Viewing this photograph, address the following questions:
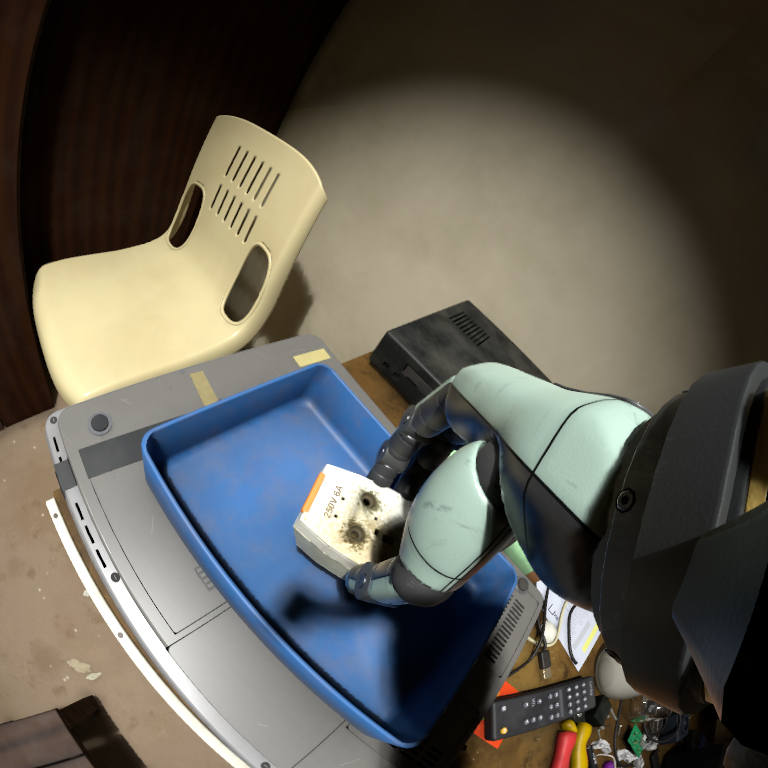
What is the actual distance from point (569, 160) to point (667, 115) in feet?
0.75

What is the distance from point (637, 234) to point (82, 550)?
2.688 ft

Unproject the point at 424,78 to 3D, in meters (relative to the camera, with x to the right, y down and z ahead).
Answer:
(0.090, -0.682, 0.586)

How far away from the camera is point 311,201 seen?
22.45 inches

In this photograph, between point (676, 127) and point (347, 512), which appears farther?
point (676, 127)

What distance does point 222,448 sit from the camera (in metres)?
0.22

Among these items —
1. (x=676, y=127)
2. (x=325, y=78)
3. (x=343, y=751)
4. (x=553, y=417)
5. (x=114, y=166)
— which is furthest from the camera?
(x=325, y=78)

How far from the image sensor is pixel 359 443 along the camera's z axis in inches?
10.62

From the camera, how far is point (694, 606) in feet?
0.06

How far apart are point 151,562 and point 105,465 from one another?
0.222ft

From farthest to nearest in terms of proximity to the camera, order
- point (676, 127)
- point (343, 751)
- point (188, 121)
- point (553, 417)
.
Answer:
point (188, 121) → point (676, 127) → point (343, 751) → point (553, 417)

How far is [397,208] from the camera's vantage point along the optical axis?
29.41 inches

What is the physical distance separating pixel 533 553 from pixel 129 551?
8.04 inches

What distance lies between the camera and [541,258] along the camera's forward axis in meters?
0.61

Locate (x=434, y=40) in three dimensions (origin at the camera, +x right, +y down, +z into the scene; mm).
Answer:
(114, -773, 530)

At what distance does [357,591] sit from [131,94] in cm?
99.3

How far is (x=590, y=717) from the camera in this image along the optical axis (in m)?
0.21

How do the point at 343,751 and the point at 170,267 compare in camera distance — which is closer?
the point at 343,751

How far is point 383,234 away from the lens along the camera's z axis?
79.2 centimetres

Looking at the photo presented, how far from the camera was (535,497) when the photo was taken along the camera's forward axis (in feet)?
0.21

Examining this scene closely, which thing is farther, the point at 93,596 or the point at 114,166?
the point at 114,166

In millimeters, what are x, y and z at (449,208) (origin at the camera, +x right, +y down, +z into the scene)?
(138, -369, 678)

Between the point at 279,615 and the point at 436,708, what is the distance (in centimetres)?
10.4
